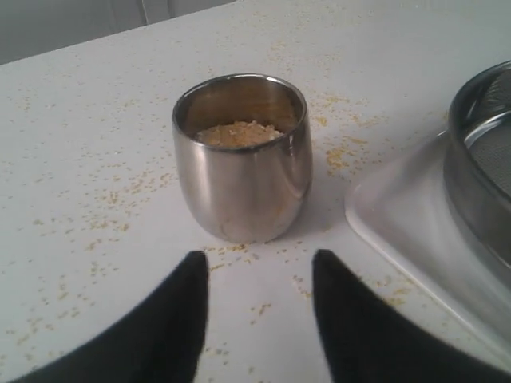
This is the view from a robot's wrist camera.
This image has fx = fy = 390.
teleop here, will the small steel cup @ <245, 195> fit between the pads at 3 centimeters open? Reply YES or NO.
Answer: NO
